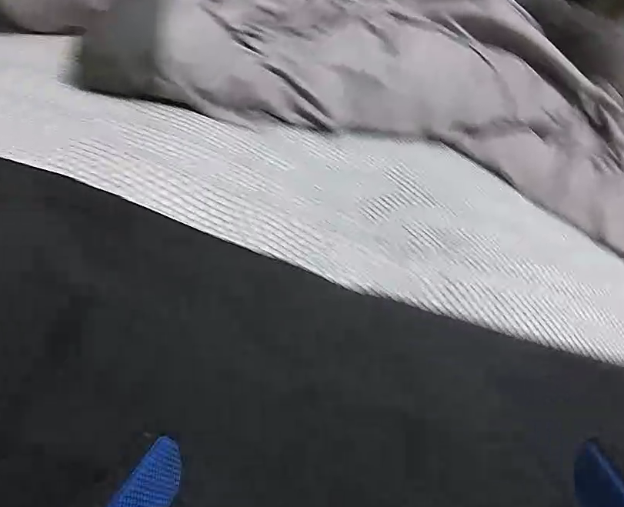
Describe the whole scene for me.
A crumpled grey cloth, perhaps bedding, lies on a white ribbed surface that looks like a mattress. A wide dark area fills the lower part of the view. Two blue tips, probably the gripper's fingers, show at the bottom edge.
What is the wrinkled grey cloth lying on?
A white textured surface, like a mattress
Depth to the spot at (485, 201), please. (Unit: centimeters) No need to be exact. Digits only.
56
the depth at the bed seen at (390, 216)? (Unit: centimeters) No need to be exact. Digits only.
45
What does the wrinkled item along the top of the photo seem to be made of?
It seems to be made of soft, thin fabric.
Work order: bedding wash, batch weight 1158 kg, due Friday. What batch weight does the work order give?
1158 kg
